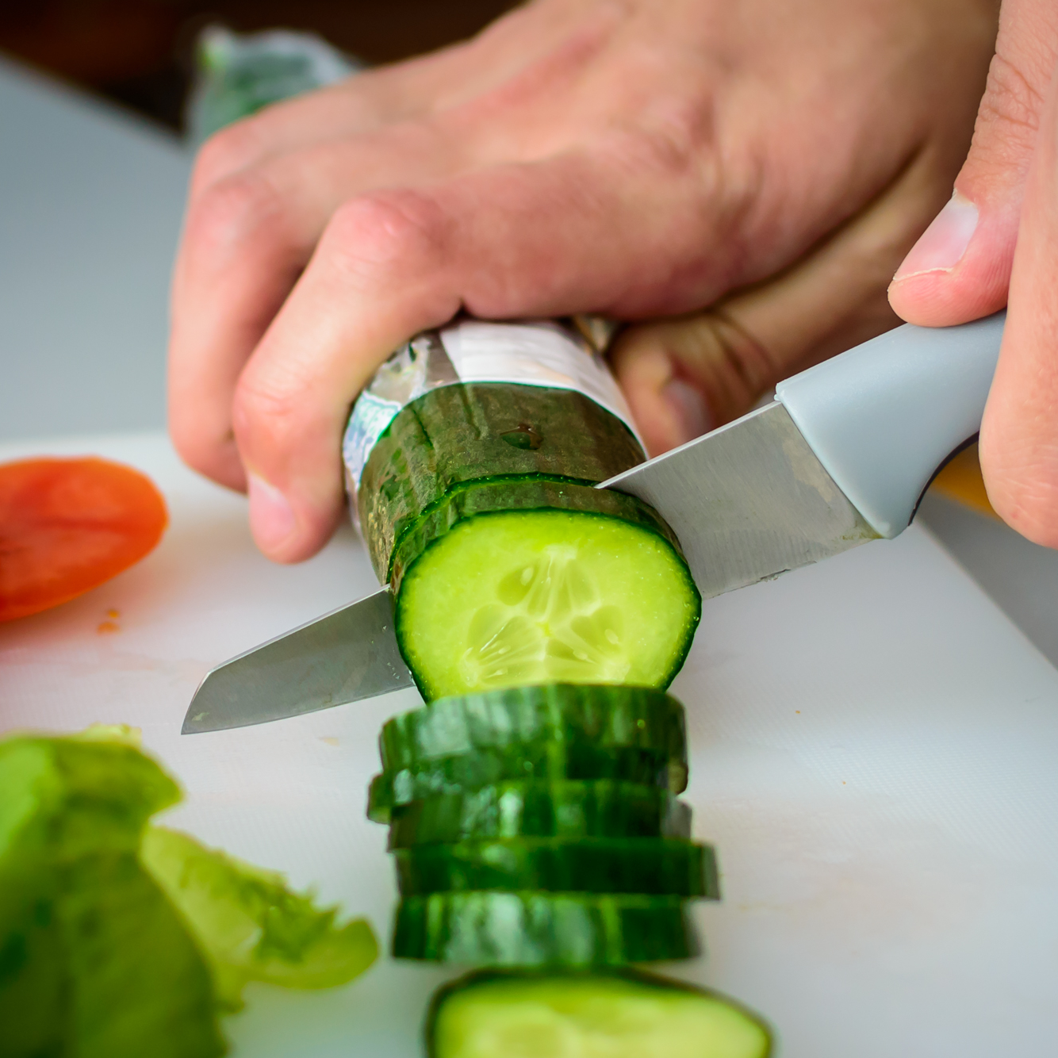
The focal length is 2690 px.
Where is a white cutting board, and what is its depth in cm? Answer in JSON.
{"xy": [851, 921], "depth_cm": 37.8}
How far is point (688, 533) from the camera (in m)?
0.410
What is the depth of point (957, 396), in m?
0.398
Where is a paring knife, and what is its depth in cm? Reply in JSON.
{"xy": [707, 500], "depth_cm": 40.7}
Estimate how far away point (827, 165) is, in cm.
49.2
